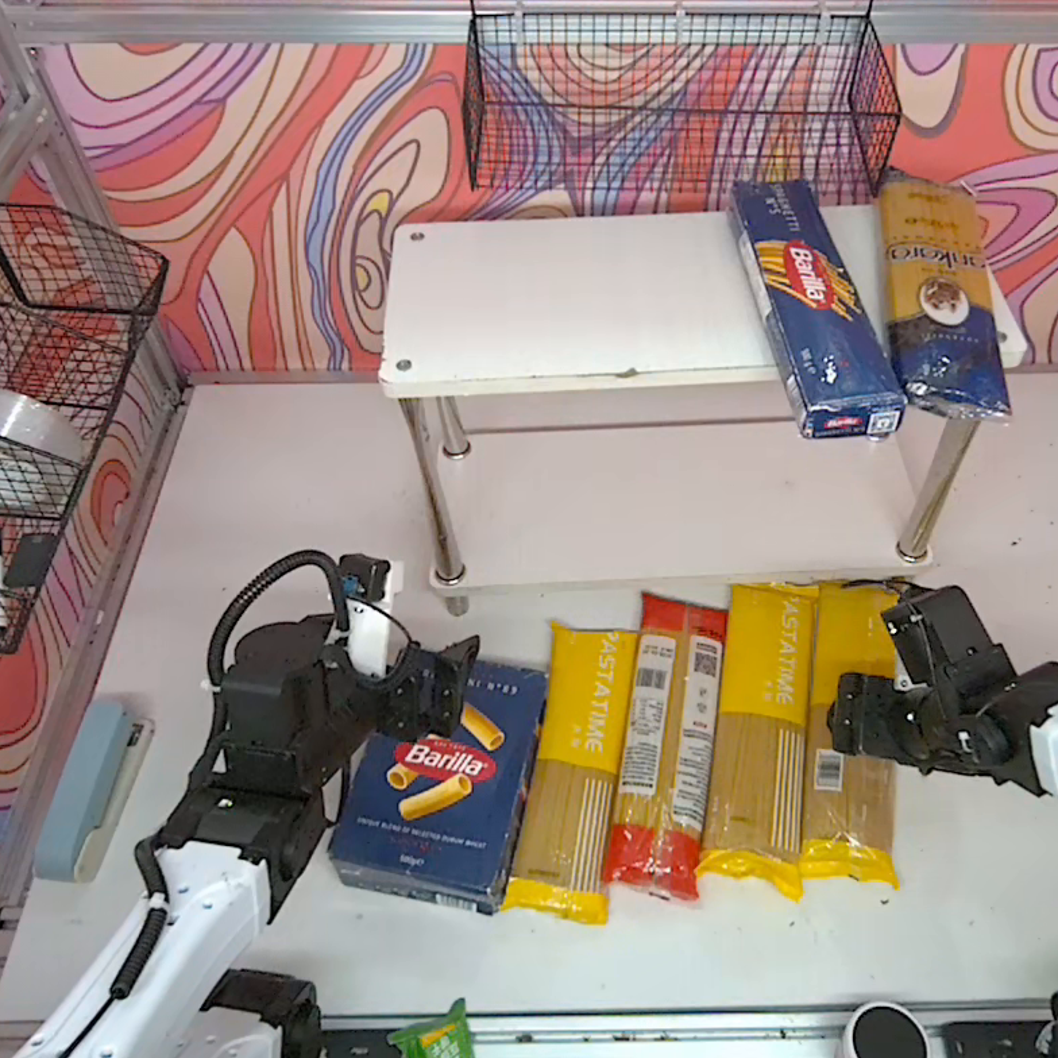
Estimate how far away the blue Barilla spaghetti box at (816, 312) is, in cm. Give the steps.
Endpoints: (765, 326), (866, 297)
Actual size ~ 8.3 cm
Size in the image = sqrt((866 - 765)**2 + (326 - 297)**2) = 105 px
Focal length ~ 990 px
Depth = focal length * actual size / size in the image = 990 * 8.3 / 105 = 78.3 cm
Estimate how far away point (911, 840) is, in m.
0.87
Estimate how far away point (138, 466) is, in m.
1.20
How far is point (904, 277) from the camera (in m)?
0.79
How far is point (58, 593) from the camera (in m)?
1.02
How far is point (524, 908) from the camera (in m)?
0.82
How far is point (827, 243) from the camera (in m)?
0.81
